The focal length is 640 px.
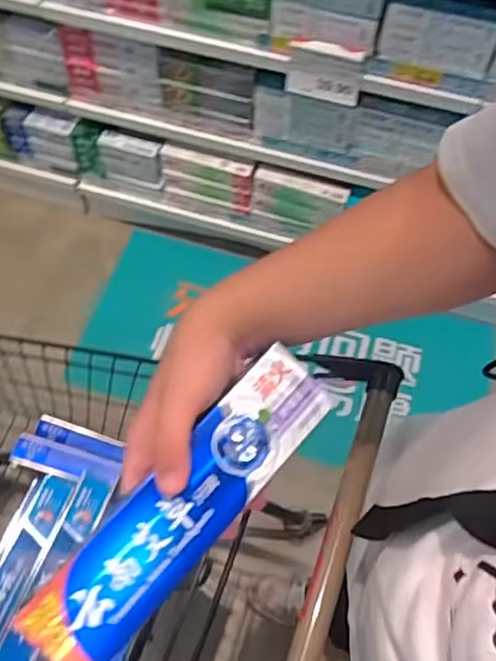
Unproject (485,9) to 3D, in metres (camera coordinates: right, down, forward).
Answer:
(0.392, -0.530, 1.089)

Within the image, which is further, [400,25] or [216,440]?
[400,25]

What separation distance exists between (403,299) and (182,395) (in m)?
0.166

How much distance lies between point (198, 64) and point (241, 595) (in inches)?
43.48

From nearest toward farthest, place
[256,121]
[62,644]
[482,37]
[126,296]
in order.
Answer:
[62,644] < [482,37] < [256,121] < [126,296]

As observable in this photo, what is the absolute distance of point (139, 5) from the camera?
124.6 cm

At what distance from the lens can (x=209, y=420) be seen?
392 mm

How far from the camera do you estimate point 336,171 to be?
4.810 feet

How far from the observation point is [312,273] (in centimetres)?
41.8

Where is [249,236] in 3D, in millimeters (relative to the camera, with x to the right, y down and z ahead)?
(2, -247, 1691)

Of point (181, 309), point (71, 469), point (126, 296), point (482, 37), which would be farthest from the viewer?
point (126, 296)

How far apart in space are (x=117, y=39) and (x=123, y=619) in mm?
1259

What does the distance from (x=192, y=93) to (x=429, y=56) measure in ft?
1.657

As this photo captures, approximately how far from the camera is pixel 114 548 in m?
0.361

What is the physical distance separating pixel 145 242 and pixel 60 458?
991 mm

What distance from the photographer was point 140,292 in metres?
1.851

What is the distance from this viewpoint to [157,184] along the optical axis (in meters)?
1.634

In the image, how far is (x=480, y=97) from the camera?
1203mm

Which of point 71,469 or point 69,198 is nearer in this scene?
point 71,469

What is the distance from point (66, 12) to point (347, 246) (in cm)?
115.8

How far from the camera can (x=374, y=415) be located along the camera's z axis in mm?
628

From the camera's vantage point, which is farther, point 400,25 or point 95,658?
point 400,25

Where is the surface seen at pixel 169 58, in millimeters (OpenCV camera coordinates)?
(-163, -561, 1337)
